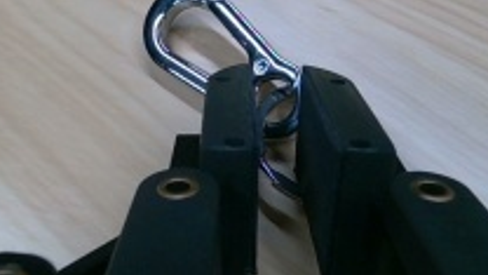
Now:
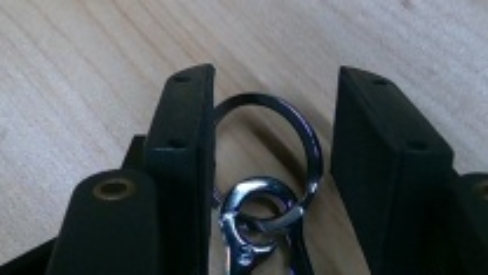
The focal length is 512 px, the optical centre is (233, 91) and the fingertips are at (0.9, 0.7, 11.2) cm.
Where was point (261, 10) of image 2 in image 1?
[352, 42]
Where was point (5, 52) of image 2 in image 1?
[90, 97]
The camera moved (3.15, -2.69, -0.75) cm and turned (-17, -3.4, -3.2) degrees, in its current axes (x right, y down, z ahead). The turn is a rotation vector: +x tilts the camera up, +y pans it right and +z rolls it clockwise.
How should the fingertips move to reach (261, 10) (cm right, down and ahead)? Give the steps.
Same point in image 1: (352, 42)
Lens distortion: small
Corrected for the turn = (352, 42) rotated by (17, 3.4, 3.2) degrees = (402, -114)
Shift in x = 402 - 261 = 141 px
Pixels from centre = 402 - 233 = 169 px
Depth = (focal length * move right - pixels from centre * move ahead) / shift = (512 * 3.15 - 169 * (-0.75)) / 141 = (1612.8 - (-126.75)) / 141 = 1739.55 / 141 = 12.3 cm
Right of the camera = (x - centre x) * depth / focal length = (261 - 233) * 12.3 / 512 = 0.7 cm
Down from the camera = (y - centre y) * depth / focal length = (10 - 91) * 12.3 / 512 = -1.9 cm
From the fingertips = (right, down, depth) - fingertips = (0.7, -1.9, 12.3) - (0.9, 0.7, 11.2) = (-0.2, -2.6, 1.1) cm
Is that point where the fingertips would close? no
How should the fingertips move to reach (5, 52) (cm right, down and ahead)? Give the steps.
Same point in image 1: (90, 97)
Lens distortion: small
Corrected for the turn = (90, 97) rotated by (17, 3.4, 3.2) degrees = (121, -65)
Shift in y = -65 - 52 = -117 px
Pixels from centre = -65 - 91 = -156 px
Depth = (focal length * move down - pixels from centre * move ahead) / shift = (512 * (-2.69) - (-156) * (-0.75)) / (-117) = (-1377.28 - 117) / (-117) = -1494.28 / (-117) = 12.8 cm
Right of the camera = (x - centre x) * depth / focal length = (5 - 233) * 12.8 / 512 = -5.7 cm
Down from the camera = (y - centre y) * depth / focal length = (52 - 91) * 12.8 / 512 = -1.0 cm
From the fingertips = (right, down, depth) - fingertips = (-5.7, -1.0, 12.8) - (0.9, 0.7, 11.2) = (-6.6, -1.7, 1.6) cm
Is that point where the fingertips would close? no
